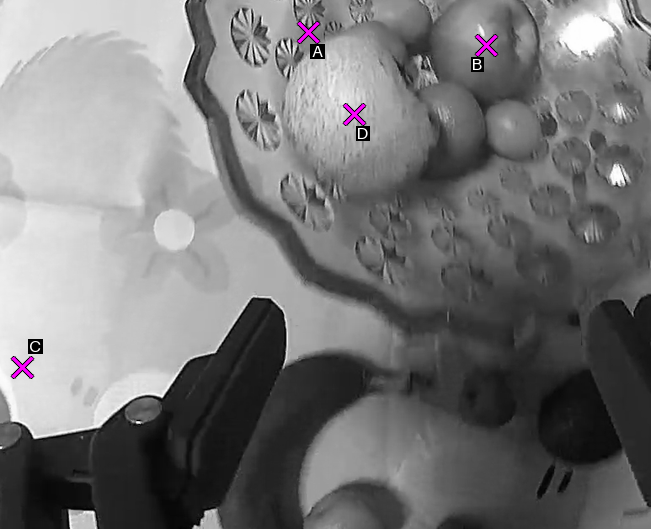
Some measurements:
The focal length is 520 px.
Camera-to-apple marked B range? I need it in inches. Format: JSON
{"result_in": 9.2}
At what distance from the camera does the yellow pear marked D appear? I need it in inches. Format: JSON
{"result_in": 7.7}
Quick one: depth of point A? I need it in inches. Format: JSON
{"result_in": 10.0}
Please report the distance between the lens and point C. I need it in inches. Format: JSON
{"result_in": 9.1}
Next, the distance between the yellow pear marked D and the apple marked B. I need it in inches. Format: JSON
{"result_in": 3.6}
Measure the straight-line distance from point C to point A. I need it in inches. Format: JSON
{"result_in": 9.1}
